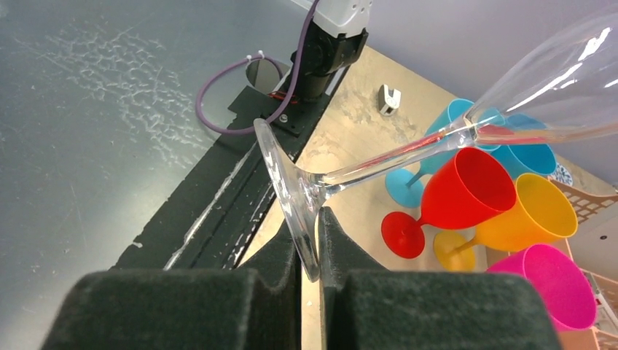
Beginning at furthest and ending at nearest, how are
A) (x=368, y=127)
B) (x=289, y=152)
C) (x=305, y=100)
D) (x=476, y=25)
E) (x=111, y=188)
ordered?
(x=476, y=25) → (x=368, y=127) → (x=305, y=100) → (x=289, y=152) → (x=111, y=188)

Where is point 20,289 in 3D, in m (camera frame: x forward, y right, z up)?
(0.293, -0.275, -0.103)

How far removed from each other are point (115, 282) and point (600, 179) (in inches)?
40.00

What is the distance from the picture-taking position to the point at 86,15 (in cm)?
48.9

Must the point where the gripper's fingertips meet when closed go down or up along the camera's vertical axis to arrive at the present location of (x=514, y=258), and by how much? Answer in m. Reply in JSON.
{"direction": "down", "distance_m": 0.064}

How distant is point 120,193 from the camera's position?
368mm

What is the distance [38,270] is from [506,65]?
0.841m

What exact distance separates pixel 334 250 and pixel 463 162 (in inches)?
13.51

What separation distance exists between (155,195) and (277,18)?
45.9 cm

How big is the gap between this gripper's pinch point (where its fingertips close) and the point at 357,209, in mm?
335

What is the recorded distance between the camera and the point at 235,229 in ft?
1.300

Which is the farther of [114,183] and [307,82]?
[307,82]

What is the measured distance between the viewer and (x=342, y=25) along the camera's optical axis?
16.20 inches

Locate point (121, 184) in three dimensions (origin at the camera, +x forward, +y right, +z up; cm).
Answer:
(37.4, -23.1, -0.5)

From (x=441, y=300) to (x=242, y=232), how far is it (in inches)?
15.12

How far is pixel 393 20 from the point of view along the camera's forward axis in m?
0.689

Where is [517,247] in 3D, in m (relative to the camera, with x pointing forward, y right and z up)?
(0.374, 0.242, -0.080)

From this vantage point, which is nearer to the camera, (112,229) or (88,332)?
(88,332)

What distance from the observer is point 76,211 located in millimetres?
343

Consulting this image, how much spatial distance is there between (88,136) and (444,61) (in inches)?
27.28

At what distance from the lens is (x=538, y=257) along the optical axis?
337 mm

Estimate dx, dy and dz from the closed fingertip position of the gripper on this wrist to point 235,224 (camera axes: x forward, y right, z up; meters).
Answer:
(0.250, -0.098, -0.040)

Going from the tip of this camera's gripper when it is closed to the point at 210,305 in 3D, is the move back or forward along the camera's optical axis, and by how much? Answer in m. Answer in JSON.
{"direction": "back", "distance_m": 0.112}

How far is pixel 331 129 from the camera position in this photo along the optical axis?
0.548m

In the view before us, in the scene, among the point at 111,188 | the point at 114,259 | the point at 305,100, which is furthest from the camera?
the point at 305,100

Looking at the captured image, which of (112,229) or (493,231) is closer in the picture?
(112,229)

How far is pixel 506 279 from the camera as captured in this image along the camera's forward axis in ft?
0.109
